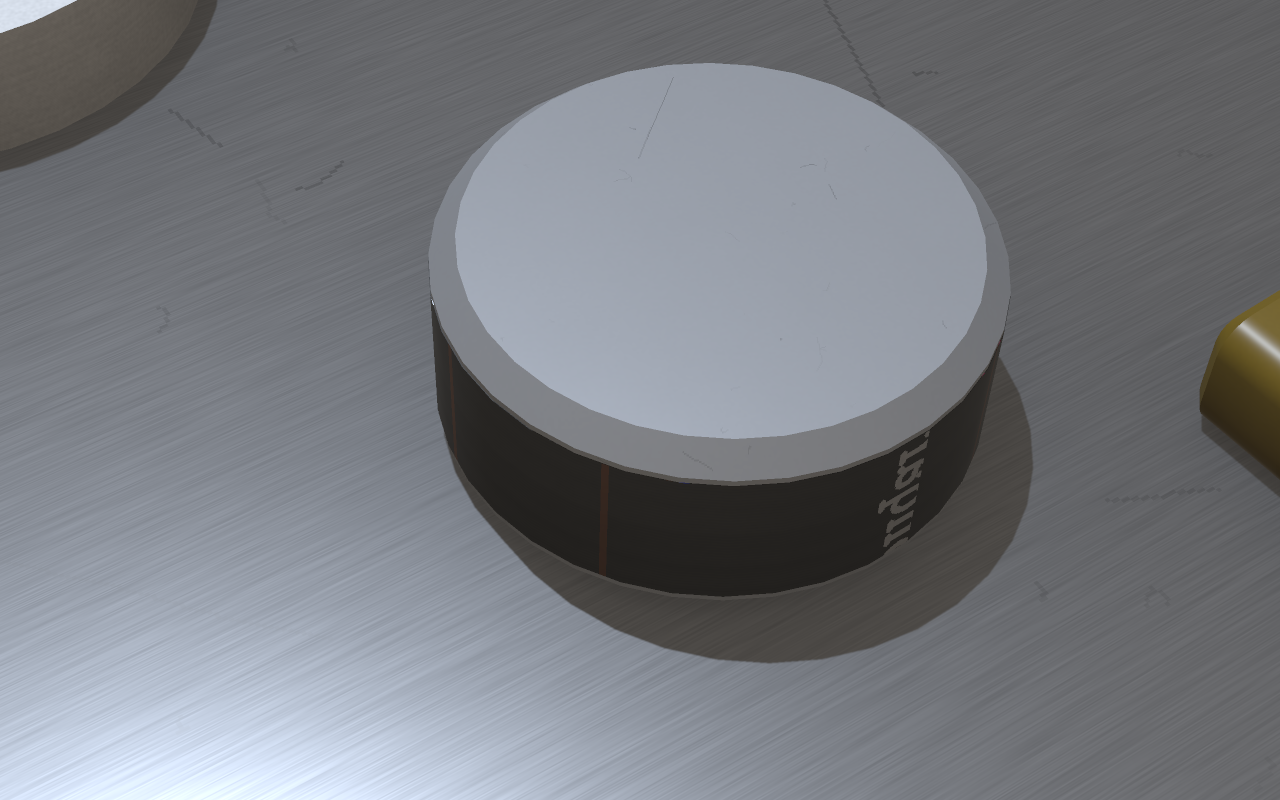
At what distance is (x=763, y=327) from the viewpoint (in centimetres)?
29.7

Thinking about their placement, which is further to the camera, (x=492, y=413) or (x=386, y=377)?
(x=386, y=377)

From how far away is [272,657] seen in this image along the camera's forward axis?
11.84 inches

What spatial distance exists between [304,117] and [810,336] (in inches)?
4.78

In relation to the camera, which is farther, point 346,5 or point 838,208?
point 346,5

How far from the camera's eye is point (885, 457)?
290mm

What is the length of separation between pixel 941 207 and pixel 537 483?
0.073 metres

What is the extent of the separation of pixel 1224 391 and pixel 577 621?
105 mm

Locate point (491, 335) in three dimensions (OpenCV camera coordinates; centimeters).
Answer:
(-2.1, -0.9, 29.5)

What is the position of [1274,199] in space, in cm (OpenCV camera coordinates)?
(11.0, -3.5, 36.9)

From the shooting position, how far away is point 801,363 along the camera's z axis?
293 mm

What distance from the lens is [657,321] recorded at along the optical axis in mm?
298

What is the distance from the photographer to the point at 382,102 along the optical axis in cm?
37.9

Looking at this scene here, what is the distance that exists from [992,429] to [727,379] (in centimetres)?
6.0

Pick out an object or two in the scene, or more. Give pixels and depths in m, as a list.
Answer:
- can (715,329): 0.297 m

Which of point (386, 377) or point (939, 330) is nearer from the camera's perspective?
point (939, 330)

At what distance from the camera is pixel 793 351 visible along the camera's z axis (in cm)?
29.5

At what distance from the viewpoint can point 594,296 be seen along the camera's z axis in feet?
0.986
